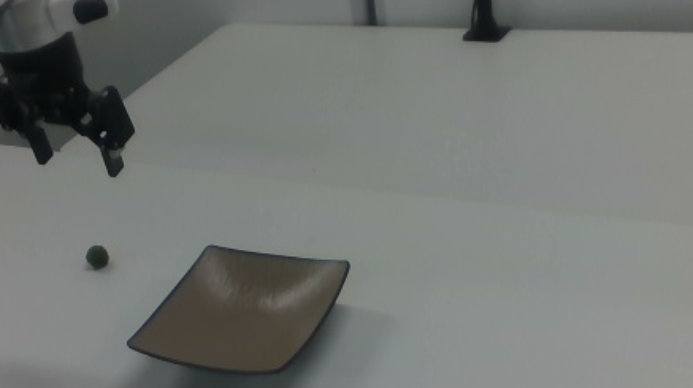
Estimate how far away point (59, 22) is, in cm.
89.8
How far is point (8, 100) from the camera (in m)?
1.00
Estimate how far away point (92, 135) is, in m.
0.98
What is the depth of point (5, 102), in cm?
100.4
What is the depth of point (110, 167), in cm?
101.0
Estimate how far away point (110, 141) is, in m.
0.99
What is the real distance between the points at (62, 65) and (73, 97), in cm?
3.8
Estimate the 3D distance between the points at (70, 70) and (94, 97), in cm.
3.5
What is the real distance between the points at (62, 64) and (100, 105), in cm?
5.3
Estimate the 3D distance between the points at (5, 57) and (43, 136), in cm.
14.2
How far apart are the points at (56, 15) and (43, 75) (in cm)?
6.4
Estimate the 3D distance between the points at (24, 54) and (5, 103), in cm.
10.2
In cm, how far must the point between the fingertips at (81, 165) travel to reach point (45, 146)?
4.8
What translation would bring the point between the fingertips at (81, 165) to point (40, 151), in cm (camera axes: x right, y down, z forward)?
-4.5, -1.6, 0.2
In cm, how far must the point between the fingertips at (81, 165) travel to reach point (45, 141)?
5.0
